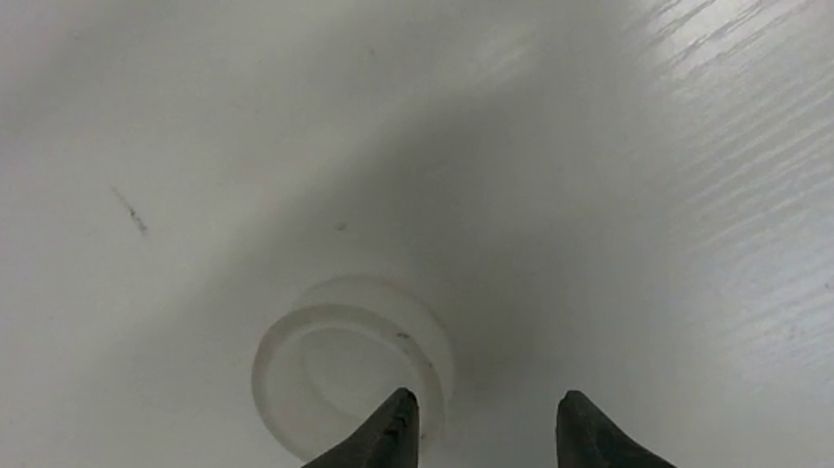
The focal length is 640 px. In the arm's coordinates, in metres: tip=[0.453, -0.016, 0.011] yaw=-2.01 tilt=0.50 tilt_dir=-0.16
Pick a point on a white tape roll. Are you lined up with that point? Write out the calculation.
White tape roll: pixel (355, 360)
Spot straight below the gripper: (500, 360)
Gap right in the picture ≈ -0.039 m
Gap up in the picture ≈ -0.001 m
Picture right, in the arm's axes = (cos(yaw), sin(yaw)) = (cos(-2.01), sin(-2.01)) = (-0.425, -0.905)
Picture up, in the arm's axes = (-sin(yaw), cos(yaw)) = (0.905, -0.425)
Move = gap right · picture right + gap up · picture up = -0.039 · (-0.425, -0.905) + (-0.001) · (0.905, -0.425) = (0.016, 0.036) m
Target = tip + move = (0.453, -0.016) + (0.016, 0.036) = (0.469, 0.020) m
Length of the move = √(0.016² + 0.036²) = 0.039 m
Lined up (within 0.02 m)? 0.039 ≥ 0.02, so no
